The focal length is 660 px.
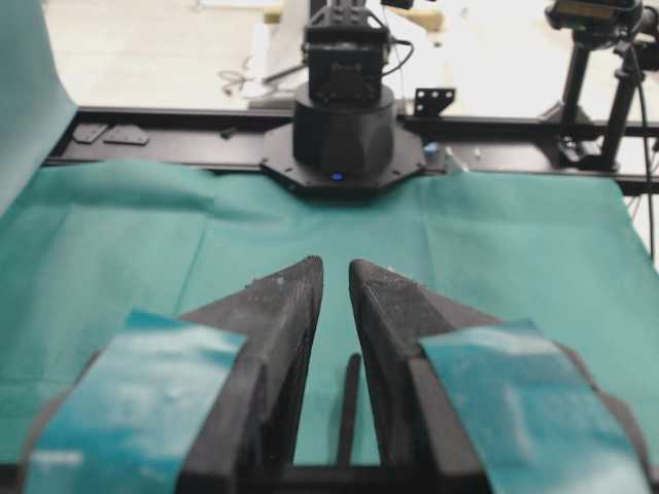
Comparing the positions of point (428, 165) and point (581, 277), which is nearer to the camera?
point (581, 277)

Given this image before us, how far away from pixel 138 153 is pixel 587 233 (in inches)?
20.00

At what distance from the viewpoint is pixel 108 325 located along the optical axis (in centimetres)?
51.3

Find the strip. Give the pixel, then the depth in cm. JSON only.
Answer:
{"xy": [350, 412], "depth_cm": 44.2}

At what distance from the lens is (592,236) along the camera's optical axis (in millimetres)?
651

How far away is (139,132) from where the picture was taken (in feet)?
2.710

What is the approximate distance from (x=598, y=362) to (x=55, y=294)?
17.08 inches

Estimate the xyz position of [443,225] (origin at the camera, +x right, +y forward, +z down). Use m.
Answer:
(0.125, 0.658, -0.016)

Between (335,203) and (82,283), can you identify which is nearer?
(82,283)

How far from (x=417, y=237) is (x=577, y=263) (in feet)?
0.490

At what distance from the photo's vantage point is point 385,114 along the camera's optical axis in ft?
2.256

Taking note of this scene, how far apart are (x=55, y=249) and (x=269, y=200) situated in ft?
0.703

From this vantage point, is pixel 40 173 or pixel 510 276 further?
pixel 40 173

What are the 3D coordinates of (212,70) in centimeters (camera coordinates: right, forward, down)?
(-38.6, 238.0, -62.3)

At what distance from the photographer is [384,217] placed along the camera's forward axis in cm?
66.1

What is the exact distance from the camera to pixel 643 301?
0.560 metres

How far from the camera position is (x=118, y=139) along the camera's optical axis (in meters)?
0.806

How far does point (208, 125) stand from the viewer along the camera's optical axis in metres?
0.846
